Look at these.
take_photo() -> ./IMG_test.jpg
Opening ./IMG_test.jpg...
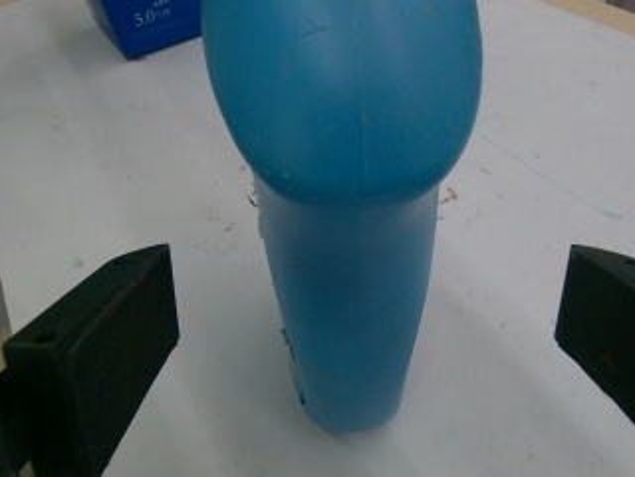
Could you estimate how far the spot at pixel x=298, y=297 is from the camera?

Roughly 10.6 centimetres from the viewpoint.

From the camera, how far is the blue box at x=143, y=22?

About 37.9 centimetres.

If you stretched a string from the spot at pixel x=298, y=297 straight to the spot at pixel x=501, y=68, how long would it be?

Around 32.5 centimetres.

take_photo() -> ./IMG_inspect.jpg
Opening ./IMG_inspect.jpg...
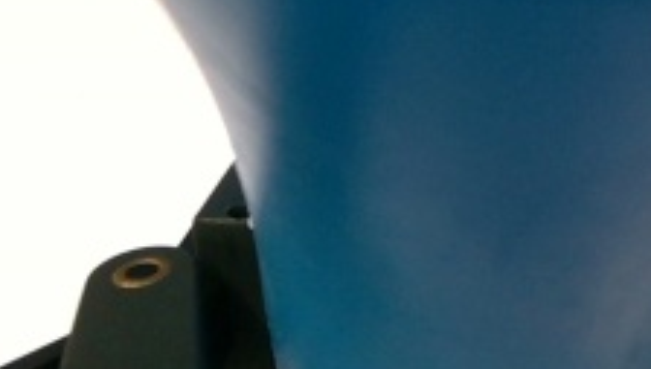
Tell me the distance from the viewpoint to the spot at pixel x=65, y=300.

It's about 18.5 centimetres away.

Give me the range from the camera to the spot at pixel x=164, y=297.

Looks like 7.5 centimetres.

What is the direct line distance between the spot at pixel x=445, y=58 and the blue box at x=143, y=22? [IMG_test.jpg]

Roughly 39.0 centimetres.

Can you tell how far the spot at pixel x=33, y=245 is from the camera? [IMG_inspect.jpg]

I'd say 20.1 centimetres.

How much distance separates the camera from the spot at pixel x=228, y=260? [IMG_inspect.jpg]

Close to 8.4 centimetres.

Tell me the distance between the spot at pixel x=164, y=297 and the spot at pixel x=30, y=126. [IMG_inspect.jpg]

My estimate is 18.9 centimetres.

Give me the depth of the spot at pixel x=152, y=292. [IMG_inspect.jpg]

I'd say 7.6 centimetres.

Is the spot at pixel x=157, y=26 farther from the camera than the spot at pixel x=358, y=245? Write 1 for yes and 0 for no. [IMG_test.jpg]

1

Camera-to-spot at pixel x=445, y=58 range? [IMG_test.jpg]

Approximately 6.7 centimetres.

